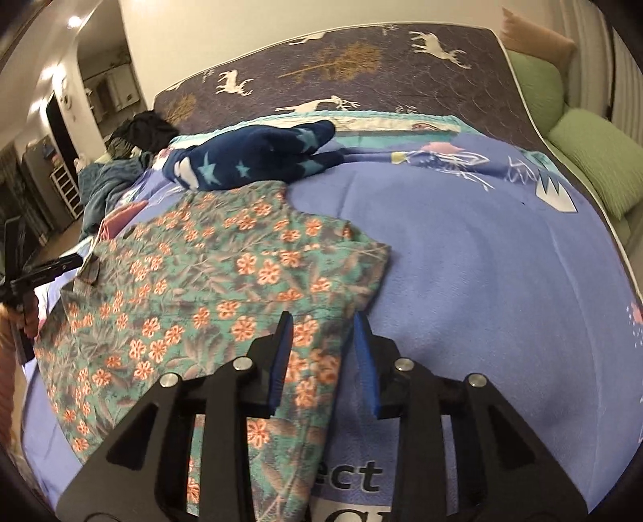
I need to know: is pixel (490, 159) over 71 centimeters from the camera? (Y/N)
N
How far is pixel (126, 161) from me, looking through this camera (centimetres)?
78.1 centimeters
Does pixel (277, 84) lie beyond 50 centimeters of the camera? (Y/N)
Y
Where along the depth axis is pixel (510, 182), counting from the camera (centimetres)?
26.8 centimeters
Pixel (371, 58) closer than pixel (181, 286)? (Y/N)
N
